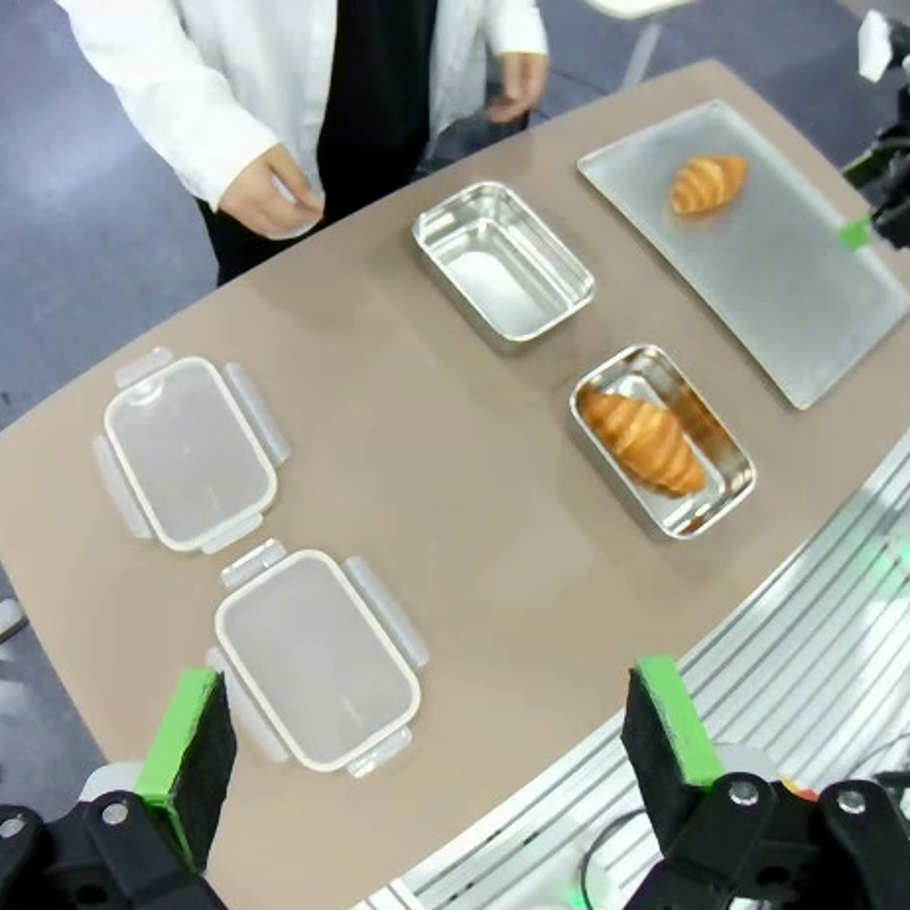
- If you cut the picture in two and binned the half with the tray located at 637,373, which half, right or left, did you bin?
- right
- Turning the photo upside down by flipping it top to bottom, on which side would the croissant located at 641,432 appear, right or left?
- right
